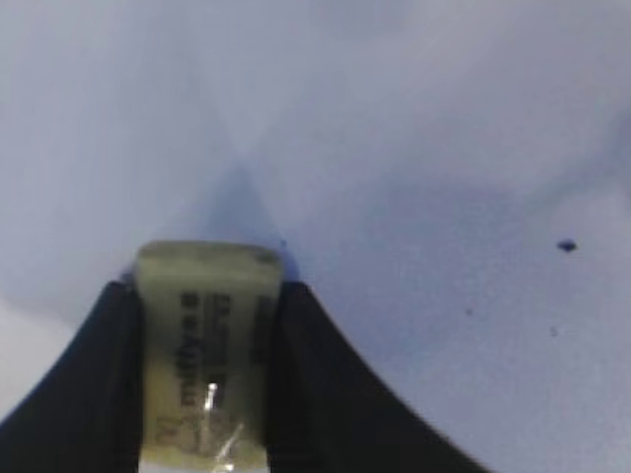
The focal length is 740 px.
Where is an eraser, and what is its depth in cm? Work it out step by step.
Location: (202, 376)
Endpoints: (190, 469), (212, 242)
Apparent size = sqrt((212 - 190)^2 + (469 - 242)^2) = 228 px
Real size: about 3.4 cm
Distance = focal length * real size / apparent size = 740 * 3.4 / 228 = 11.0 cm
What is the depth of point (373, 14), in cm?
10.0
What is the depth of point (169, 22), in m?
0.10
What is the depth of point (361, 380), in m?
0.09
